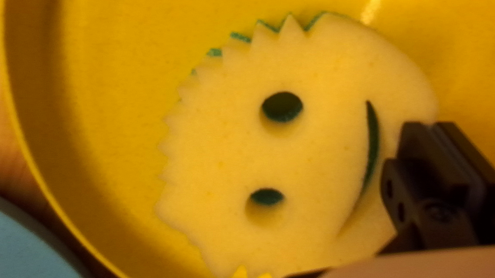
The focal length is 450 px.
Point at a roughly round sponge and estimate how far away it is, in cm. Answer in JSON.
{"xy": [301, 97], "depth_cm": 15.7}
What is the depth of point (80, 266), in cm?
20.2
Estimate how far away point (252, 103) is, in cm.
15.9
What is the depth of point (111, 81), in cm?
18.3
